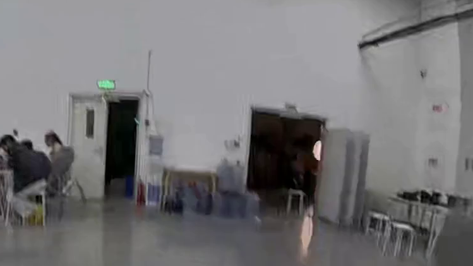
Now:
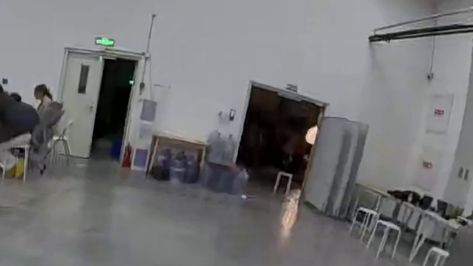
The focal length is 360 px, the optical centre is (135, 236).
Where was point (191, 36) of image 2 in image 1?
[187, 70]
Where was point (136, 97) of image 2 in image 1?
[143, 135]
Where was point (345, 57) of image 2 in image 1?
[337, 68]
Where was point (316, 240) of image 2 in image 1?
[332, 252]
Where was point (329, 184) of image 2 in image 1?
[340, 196]
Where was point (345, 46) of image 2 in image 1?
[336, 57]
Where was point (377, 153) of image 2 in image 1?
[382, 158]
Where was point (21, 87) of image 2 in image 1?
[32, 136]
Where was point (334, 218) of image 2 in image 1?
[348, 229]
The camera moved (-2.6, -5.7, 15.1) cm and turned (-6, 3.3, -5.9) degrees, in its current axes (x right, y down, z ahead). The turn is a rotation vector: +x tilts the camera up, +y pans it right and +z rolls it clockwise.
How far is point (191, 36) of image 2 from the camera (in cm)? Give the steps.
Match in image 1: (187, 70)
Lens distortion: too large to triangulate
Depth ≈ 593.8 cm
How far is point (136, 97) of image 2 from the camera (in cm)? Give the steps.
Match in image 1: (143, 135)
Lens distortion: too large to triangulate
Depth ≈ 632.4 cm
